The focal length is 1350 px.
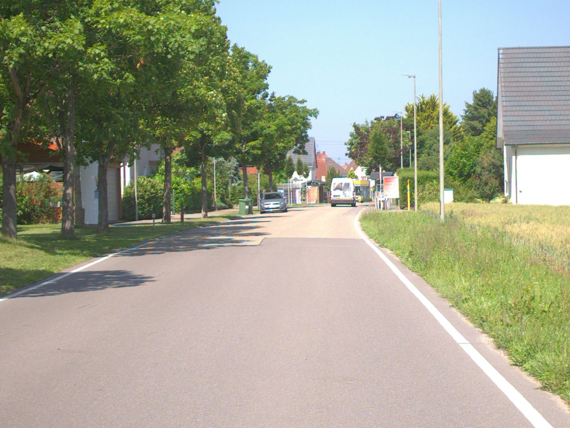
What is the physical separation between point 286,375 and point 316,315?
483 centimetres

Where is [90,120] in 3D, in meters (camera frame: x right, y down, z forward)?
(-6.37, -3.05, 44.46)

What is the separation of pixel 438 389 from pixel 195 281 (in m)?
11.9

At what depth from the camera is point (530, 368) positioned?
36.6 feet

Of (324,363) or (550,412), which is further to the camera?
(324,363)

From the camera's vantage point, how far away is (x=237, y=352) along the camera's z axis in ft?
40.8

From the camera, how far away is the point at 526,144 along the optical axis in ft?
256

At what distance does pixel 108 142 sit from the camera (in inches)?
1836

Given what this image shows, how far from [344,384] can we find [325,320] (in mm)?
4916

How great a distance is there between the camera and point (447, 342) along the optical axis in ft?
43.4

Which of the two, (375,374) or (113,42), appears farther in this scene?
(113,42)

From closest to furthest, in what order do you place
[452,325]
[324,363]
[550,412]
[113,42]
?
1. [550,412]
2. [324,363]
3. [452,325]
4. [113,42]

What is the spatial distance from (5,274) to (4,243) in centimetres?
624

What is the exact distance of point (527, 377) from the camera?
10770 millimetres

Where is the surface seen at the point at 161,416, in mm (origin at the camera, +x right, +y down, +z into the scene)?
(-822, 1339, 9038)

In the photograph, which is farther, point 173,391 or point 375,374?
point 375,374

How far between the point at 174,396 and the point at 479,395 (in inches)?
87.9

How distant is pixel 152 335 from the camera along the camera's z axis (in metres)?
13.9

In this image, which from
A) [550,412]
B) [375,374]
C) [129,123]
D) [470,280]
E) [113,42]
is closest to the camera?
[550,412]

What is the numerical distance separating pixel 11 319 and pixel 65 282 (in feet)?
22.5

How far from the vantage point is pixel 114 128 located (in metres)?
40.6

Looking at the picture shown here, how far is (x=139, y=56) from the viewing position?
32.7 meters

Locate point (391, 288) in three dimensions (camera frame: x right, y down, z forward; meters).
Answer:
(1.59, 1.10, 20.07)
